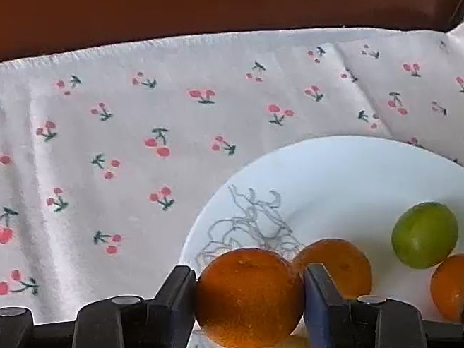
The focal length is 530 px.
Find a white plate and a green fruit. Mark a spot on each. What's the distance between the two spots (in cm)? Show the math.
White plate: at (305, 193), depth ≈ 25.1 cm
Green fruit: at (426, 231), depth ≈ 22.9 cm
Offset in the image plane ≈ 5.6 cm
Depth offset = 25.1 - 22.9 = 2.2 cm
Distance = √(offset in the image plane² + depth offset²) = √(5.6² + 2.2²) = 6.0 cm
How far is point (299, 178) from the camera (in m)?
0.253
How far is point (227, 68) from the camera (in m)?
0.306
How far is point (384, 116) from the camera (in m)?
0.313
